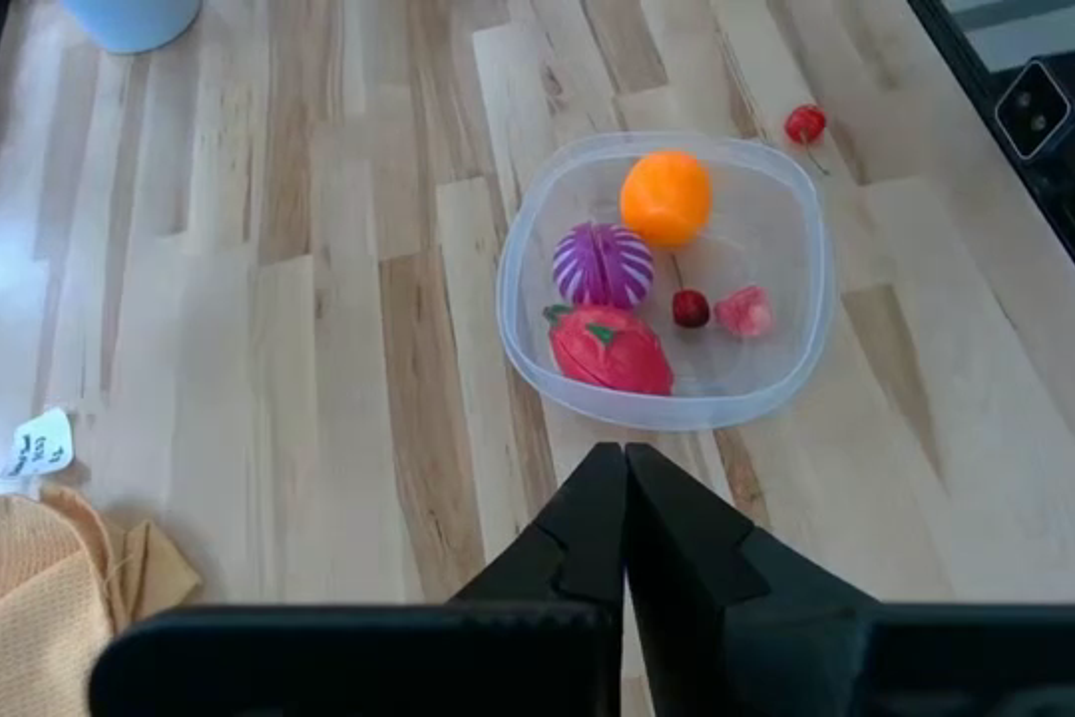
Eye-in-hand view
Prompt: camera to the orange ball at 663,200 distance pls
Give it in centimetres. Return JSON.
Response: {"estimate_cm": 36.2}

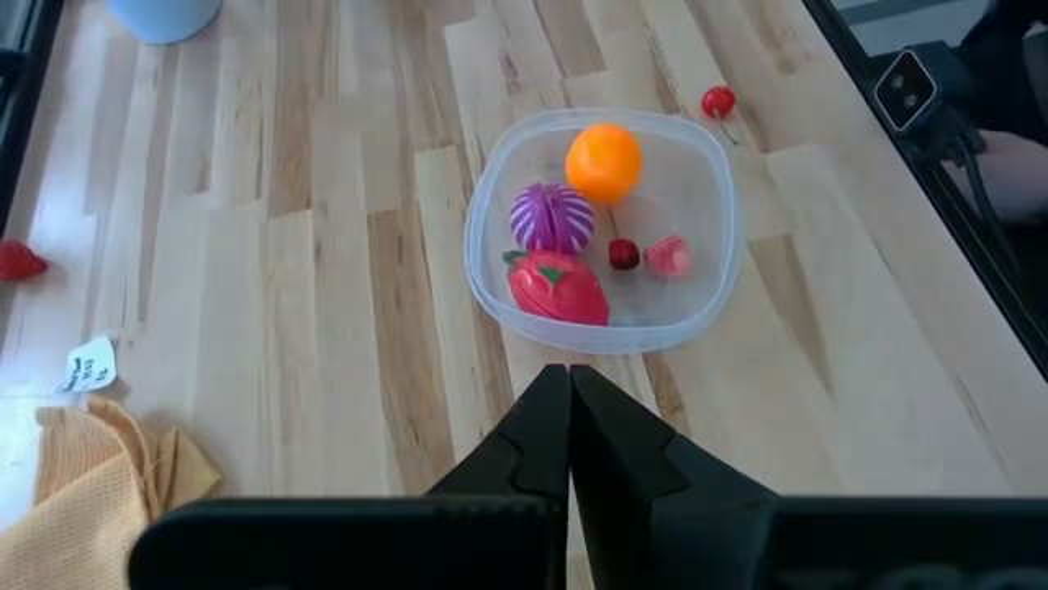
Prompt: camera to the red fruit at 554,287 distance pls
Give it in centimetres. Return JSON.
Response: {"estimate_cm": 33.1}

